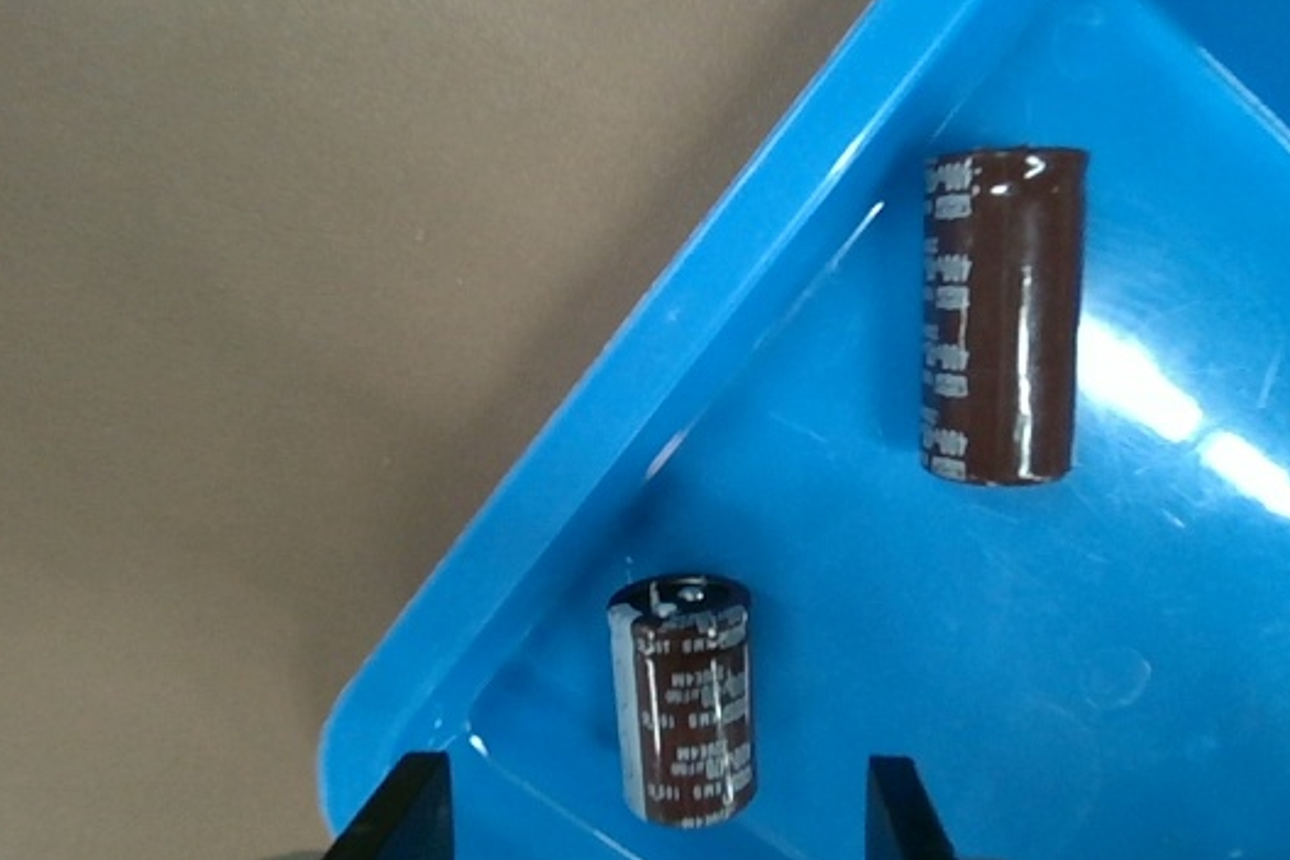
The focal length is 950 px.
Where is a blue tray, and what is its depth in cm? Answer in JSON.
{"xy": [1183, 670], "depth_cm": 21.8}
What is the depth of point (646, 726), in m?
0.193
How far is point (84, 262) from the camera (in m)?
0.200
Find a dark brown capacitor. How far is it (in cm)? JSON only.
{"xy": [1005, 211], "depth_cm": 16.7}
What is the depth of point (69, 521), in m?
0.214
